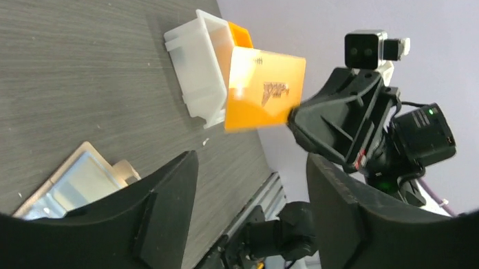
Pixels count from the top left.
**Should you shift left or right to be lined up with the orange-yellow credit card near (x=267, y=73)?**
For the orange-yellow credit card near (x=267, y=73), it's right.

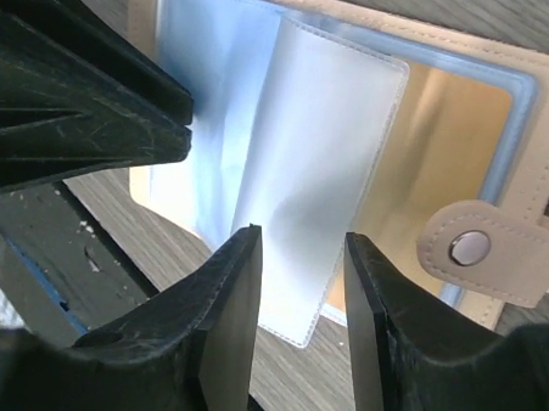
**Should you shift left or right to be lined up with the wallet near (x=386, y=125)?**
For the wallet near (x=386, y=125), it's right.

